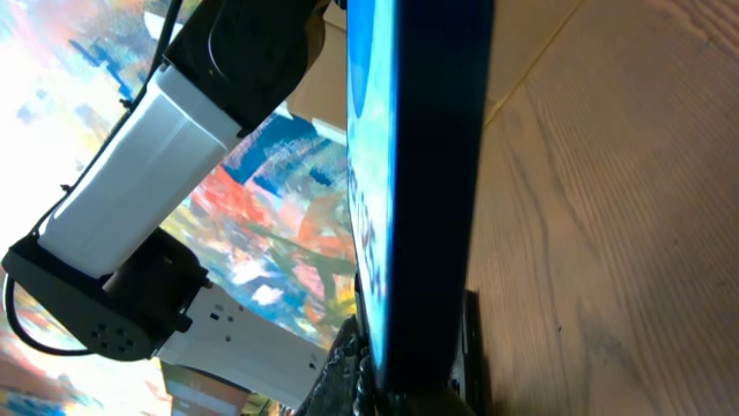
(1) How much further from the camera does the spot at pixel (x=465, y=370) appear to be than the spot at pixel (x=442, y=74)?
Solution: Roughly 43.0 cm
(2) Find which of the spot at pixel (x=86, y=194) and the spot at pixel (x=715, y=169) lies farther from the camera.
Solution: The spot at pixel (x=715, y=169)
(3) Going by depth from the camera, is the spot at pixel (x=50, y=150) the nearer one relative to the spot at pixel (x=21, y=26)? Return a boolean.
Solution: False
(4) Tell me if the spot at pixel (x=469, y=309) is beyond 110 cm from the camera. Return a boolean.
Solution: False
